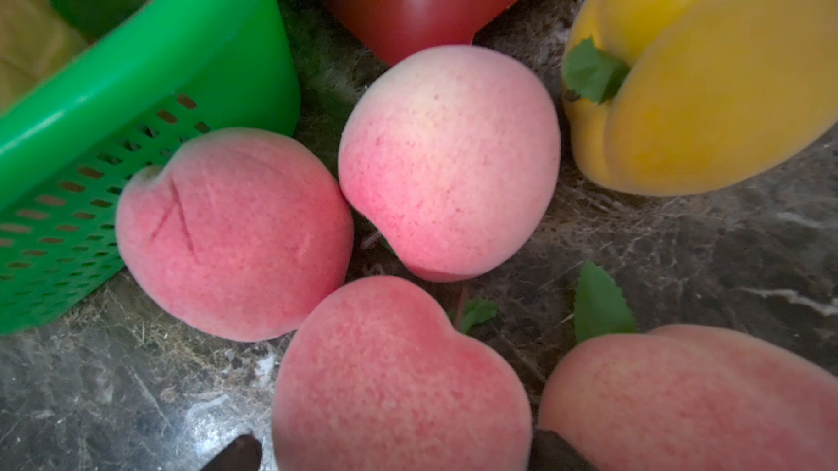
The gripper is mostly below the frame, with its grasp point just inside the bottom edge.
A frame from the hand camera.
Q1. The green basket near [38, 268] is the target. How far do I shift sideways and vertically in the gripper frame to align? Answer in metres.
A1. In the end effector's frame, pointing the fingers straight at the green basket near [38, 268] calls for a shift of 0.136 metres to the left and 0.037 metres up.

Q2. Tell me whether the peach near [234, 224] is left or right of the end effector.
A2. With the gripper as reference, the peach near [234, 224] sits to the left.

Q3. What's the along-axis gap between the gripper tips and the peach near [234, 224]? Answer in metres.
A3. Looking down the gripper's axis, the fingertips are behind the peach near [234, 224] by 0.020 metres.

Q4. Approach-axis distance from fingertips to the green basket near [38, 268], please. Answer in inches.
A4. The axial distance from the jaws to the green basket near [38, 268] is 1.6 inches.

